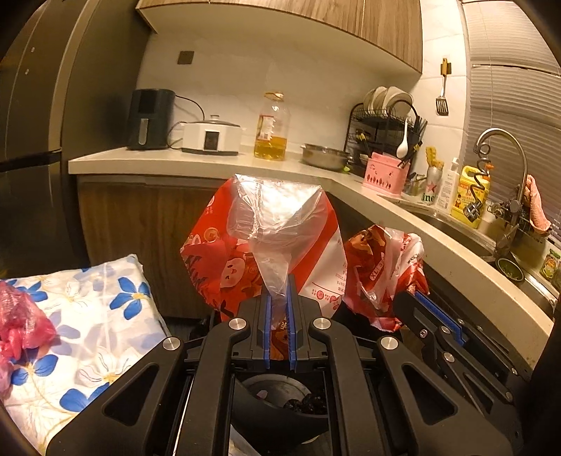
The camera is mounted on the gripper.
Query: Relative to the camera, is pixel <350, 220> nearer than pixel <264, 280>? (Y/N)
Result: N
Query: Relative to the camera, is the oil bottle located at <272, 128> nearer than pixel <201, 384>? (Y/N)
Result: N
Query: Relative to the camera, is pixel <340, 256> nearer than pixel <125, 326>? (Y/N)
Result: Y
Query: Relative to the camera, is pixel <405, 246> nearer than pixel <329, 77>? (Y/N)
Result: Y
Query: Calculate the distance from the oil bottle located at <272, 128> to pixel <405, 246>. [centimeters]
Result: Approx. 93.0 centimetres
